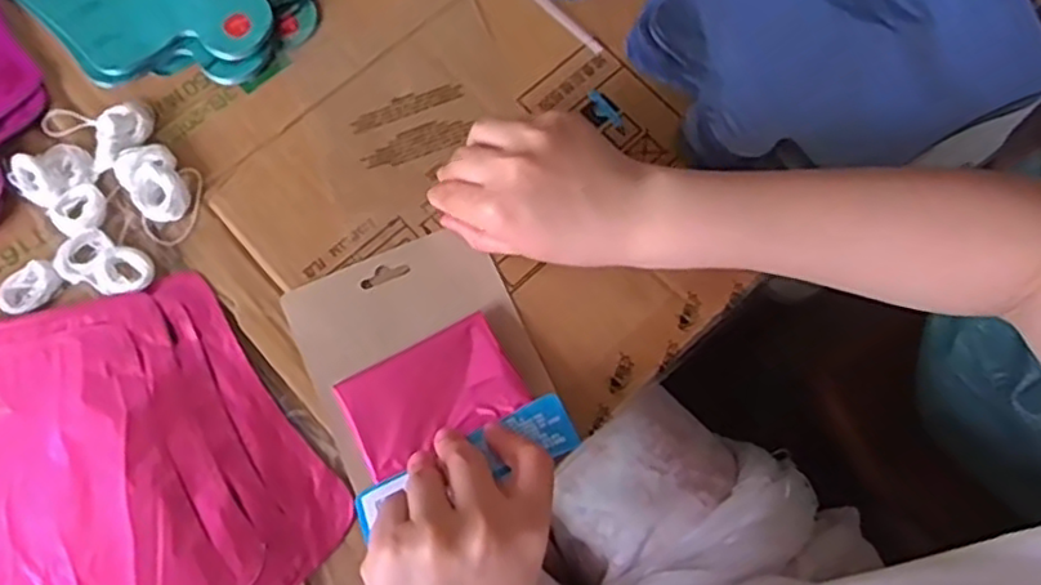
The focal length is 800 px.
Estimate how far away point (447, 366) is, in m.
0.398
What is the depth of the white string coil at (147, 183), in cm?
43.9
